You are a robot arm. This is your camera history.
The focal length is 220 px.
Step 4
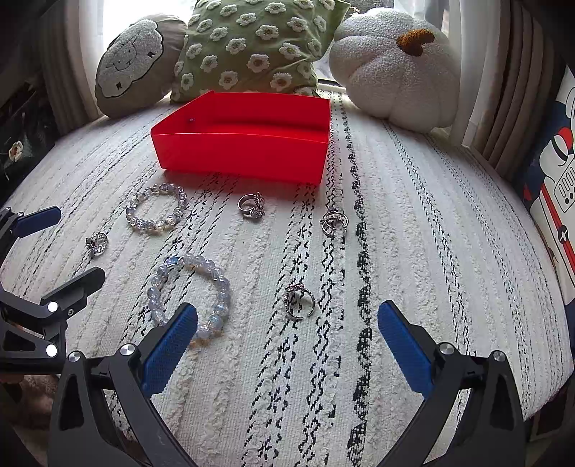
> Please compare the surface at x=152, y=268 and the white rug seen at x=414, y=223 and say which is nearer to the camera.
The surface at x=152, y=268
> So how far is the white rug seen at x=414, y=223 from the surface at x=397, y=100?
Around 30.1cm
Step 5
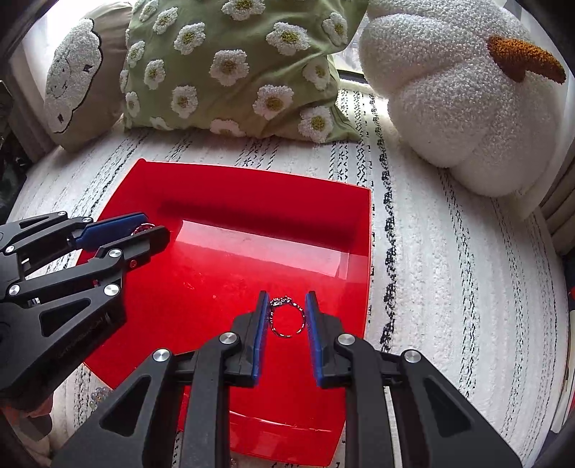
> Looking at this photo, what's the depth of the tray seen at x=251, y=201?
Around 18.2cm
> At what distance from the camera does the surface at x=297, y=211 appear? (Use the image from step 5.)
Around 18.0cm
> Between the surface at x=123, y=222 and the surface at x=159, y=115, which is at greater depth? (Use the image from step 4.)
The surface at x=159, y=115
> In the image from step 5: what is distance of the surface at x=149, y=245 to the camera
Around 11.5cm
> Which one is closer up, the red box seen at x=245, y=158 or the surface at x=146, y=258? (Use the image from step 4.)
The surface at x=146, y=258
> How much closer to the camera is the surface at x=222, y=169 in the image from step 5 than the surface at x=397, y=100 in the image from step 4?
17.3cm
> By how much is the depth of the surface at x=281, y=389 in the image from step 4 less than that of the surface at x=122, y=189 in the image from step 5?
3.8cm
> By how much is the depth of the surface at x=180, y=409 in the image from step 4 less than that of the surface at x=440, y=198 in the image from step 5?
12.0cm
